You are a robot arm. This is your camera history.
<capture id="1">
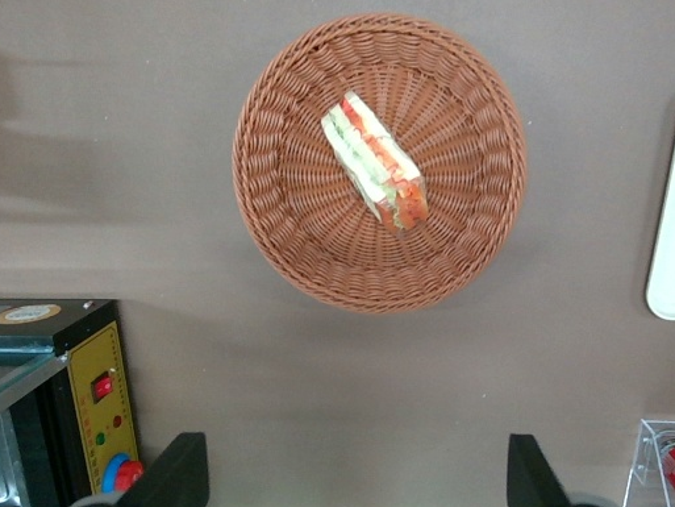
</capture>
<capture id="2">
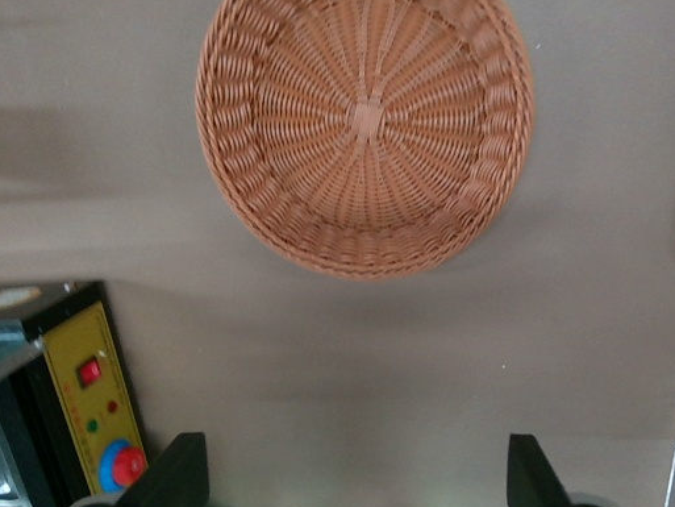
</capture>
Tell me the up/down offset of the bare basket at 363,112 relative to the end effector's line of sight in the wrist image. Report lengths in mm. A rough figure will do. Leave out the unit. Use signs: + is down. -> -153
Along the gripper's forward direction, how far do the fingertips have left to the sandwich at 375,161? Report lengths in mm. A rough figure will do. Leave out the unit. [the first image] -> 318
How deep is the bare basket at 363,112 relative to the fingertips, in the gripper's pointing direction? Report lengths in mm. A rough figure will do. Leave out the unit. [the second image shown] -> 350
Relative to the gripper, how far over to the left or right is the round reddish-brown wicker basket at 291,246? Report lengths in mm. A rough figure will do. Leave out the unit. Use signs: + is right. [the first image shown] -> -103
